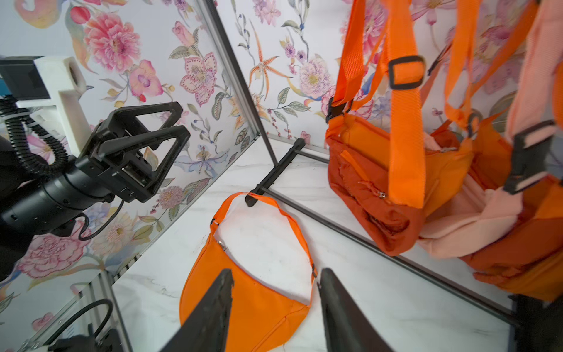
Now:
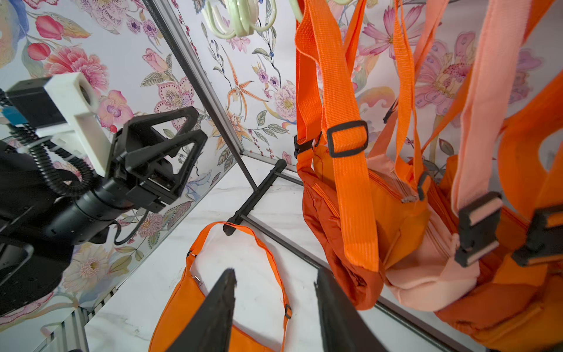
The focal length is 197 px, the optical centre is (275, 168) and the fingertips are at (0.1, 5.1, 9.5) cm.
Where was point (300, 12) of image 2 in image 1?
out of view
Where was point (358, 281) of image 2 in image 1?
[393, 231]
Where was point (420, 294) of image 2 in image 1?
[456, 239]
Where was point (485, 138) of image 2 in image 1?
[547, 63]
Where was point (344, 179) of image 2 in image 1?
[399, 114]
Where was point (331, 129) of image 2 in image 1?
[393, 62]
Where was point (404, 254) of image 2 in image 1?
[444, 200]
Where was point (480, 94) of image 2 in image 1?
[552, 10]
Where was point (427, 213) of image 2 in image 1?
[472, 156]
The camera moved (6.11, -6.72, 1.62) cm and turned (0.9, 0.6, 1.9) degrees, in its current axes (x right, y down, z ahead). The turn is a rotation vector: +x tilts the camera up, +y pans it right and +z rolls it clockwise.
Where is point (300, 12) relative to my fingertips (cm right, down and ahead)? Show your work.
Same point in image 1: out of view, so can't triangulate
Depth by eye ≈ 18.8 cm
Right of the camera ≈ 2.5 cm
Down from the camera ≈ -14.0 cm
Offset = (right, down, depth) - fingertips = (2.5, -14.0, 18.8) - (0.1, 5.1, 9.5) = (2.4, -19.1, 9.3) cm
If I closed now, would that point be between the fingertips? no
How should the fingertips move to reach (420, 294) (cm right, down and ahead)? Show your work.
Same point in image 1: (456, 239)
Lens distortion: small
With the camera's turn undone = (456, 239) rotated by (-0.9, -0.6, -1.9) degrees = (456, 236)
Parallax in y = 236 - 294 = -58 px
Pixels from centre = 236 - 168 = 68 px
Depth = (focal length · move down - pixels from centre · move ahead) / parallax = (197 · (-6.72) - 68 · 1.62) / (-58) = (-1323.84 - 110.16) / (-58) = -1434 / (-58) = 24.7 cm
Right of the camera ≈ 18.4 cm
Down from the camera ≈ 14.8 cm
Offset = (right, down, depth) - fingertips = (18.4, 14.8, 24.7) - (0.1, 5.1, 9.5) = (18.3, 9.7, 15.2) cm
If I closed now, would that point be between the fingertips? no
